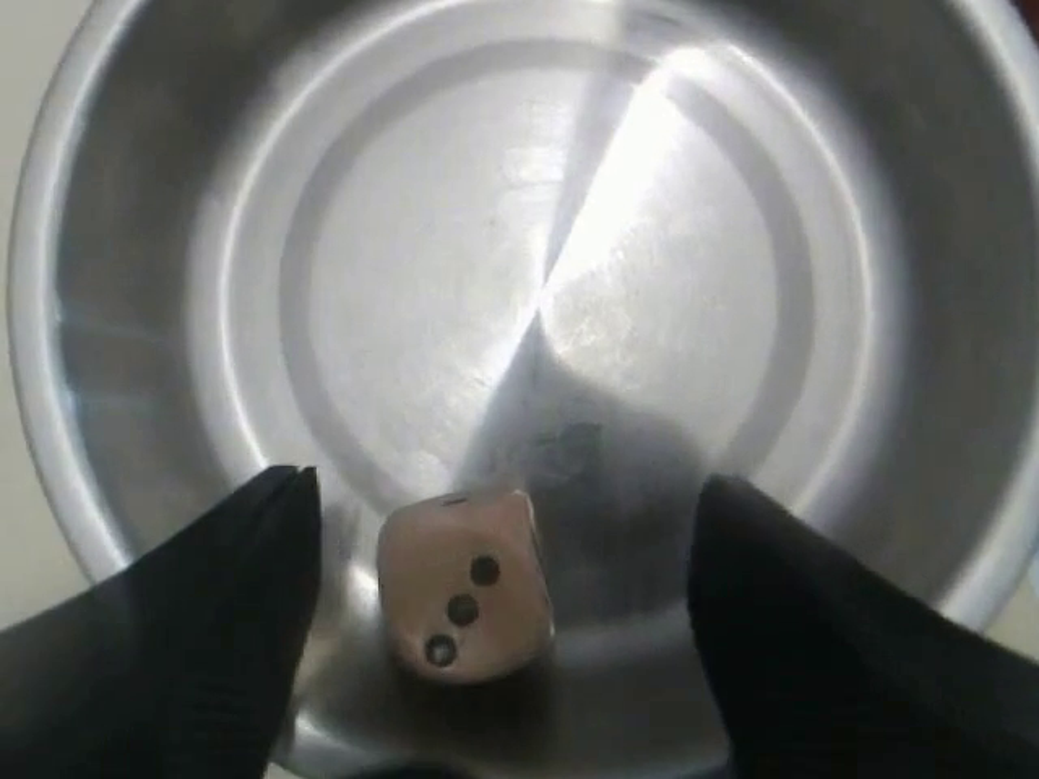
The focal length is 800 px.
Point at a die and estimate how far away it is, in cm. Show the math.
Position in the image: (463, 586)
Opposite edges: (380, 604), (542, 573)
Size in the image = √((542 - 380)² + (604 - 573)²) = 165 px
Actual size ≈ 2.8 cm
Distance = focal length · actual size / size in the image = 800 · 2.8 / 165 = 13.6 cm
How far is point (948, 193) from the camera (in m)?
0.152
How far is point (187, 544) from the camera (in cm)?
8.9
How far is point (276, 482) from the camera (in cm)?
10.7
